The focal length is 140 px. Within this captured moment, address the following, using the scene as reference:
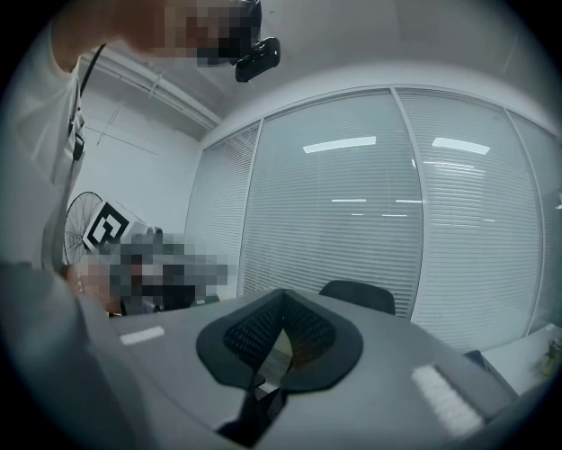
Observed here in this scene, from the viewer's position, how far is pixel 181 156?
1.528 metres

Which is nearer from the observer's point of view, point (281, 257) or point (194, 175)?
point (281, 257)

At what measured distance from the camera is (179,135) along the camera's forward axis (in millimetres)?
1466

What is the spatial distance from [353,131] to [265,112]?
0.851m

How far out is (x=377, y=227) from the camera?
21.15 inches

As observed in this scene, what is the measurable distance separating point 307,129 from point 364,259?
891 millimetres

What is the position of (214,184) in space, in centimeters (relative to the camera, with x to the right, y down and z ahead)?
(-66.9, -40.3, 126.6)

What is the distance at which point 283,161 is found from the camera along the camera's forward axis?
874 mm

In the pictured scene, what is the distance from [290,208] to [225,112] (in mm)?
1897

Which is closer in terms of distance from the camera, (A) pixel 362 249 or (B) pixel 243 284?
(A) pixel 362 249

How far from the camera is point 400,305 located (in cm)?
41.8

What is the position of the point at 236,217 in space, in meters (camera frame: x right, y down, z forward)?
(-0.333, -0.058, 1.000)

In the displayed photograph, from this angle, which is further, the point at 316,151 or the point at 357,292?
the point at 316,151

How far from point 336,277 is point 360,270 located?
0.115 meters

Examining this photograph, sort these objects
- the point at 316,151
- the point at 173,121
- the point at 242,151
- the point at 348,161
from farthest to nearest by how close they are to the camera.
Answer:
the point at 173,121
the point at 242,151
the point at 316,151
the point at 348,161

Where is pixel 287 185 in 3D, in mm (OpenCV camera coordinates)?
(39, -244, 828)

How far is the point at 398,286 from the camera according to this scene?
0.441 metres

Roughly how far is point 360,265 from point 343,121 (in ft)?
2.779

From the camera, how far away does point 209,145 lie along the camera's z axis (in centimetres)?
151.0

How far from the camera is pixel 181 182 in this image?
5.101 feet

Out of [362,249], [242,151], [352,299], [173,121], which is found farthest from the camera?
[173,121]

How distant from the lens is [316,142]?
0.770m

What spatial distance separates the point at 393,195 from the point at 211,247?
51.49 inches
